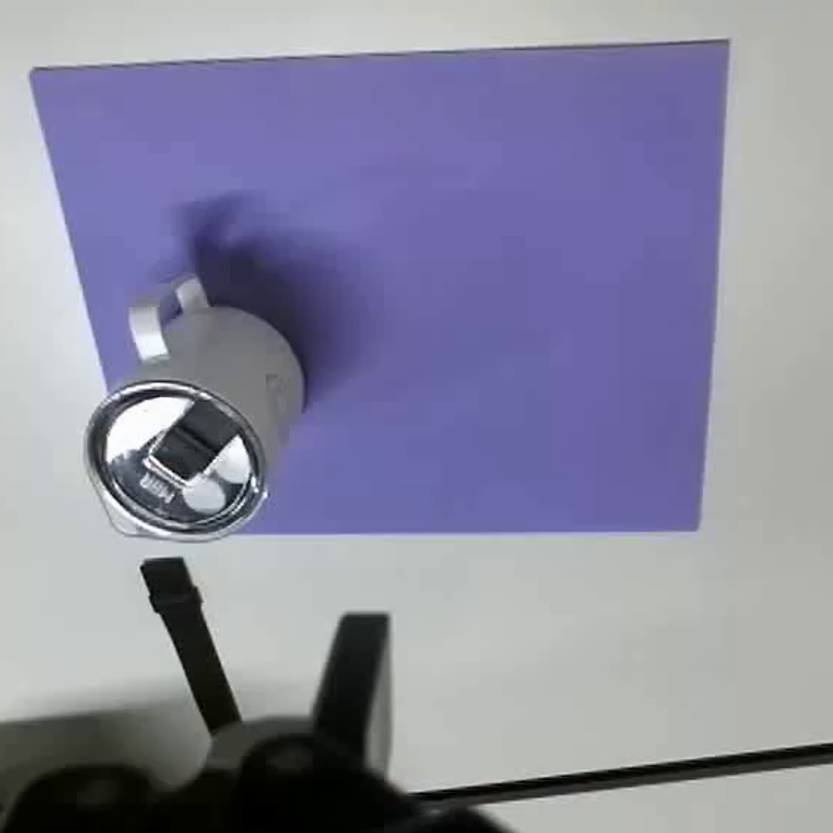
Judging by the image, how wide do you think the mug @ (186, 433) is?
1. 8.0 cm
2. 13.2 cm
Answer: 1.
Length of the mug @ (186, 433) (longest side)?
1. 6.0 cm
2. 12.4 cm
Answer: 2.
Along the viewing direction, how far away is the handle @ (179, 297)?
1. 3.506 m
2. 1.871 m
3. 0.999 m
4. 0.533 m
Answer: 4.
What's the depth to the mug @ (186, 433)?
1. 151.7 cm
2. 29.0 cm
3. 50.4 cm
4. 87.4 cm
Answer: 3.
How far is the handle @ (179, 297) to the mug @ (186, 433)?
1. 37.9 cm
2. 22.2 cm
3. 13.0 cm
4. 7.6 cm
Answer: 4.
